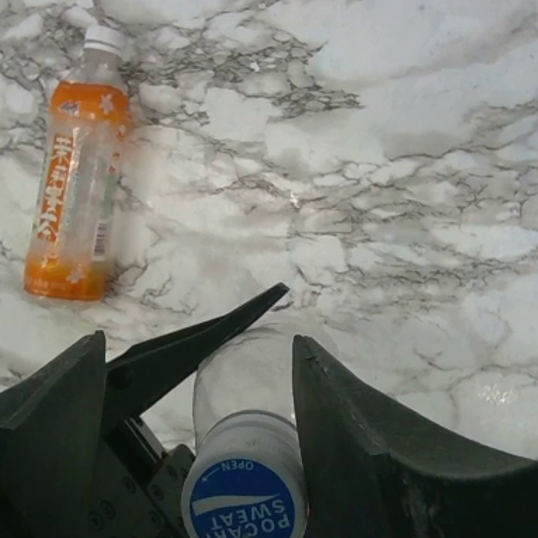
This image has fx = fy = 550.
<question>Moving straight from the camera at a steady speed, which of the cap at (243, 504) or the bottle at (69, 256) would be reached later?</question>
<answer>the bottle</answer>
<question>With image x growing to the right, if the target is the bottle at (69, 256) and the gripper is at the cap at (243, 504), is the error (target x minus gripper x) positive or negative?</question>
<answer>negative</answer>
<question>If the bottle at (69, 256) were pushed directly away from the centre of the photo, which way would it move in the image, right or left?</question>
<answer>left</answer>
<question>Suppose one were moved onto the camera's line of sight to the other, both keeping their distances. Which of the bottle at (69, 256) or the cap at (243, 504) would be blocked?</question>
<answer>the bottle</answer>
